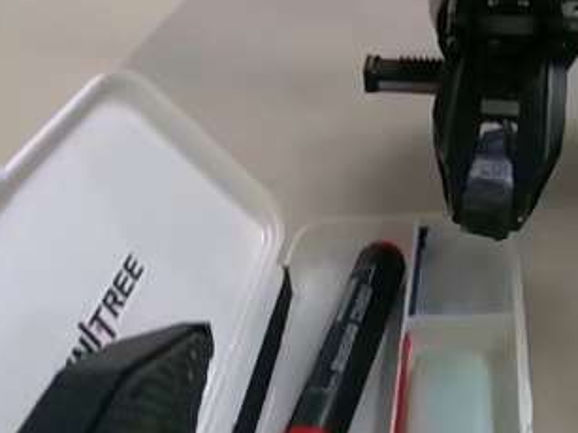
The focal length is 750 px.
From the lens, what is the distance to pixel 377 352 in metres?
0.243

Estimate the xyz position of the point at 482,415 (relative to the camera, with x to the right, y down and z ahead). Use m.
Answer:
(0.058, 0.060, 0.214)

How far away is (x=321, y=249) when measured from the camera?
0.293 metres

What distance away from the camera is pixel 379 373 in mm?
240

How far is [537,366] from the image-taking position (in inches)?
9.18

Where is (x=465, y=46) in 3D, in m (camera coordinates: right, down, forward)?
(0.062, -0.060, 0.264)

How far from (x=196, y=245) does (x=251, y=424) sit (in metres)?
0.066

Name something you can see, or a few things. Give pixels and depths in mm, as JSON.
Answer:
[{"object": "red marker", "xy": [332, 394], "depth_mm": 219}]

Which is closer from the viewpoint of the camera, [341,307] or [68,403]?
[68,403]

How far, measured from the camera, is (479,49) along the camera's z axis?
262 millimetres

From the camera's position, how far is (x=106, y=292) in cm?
21.8

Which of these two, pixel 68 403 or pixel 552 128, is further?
pixel 552 128

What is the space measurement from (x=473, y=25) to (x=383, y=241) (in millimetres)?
83

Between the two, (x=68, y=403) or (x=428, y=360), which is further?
(x=428, y=360)

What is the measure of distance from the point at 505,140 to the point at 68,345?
0.468 feet

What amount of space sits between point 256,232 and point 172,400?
0.201 meters

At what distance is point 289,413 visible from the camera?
0.757 ft

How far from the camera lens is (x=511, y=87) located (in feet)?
0.823
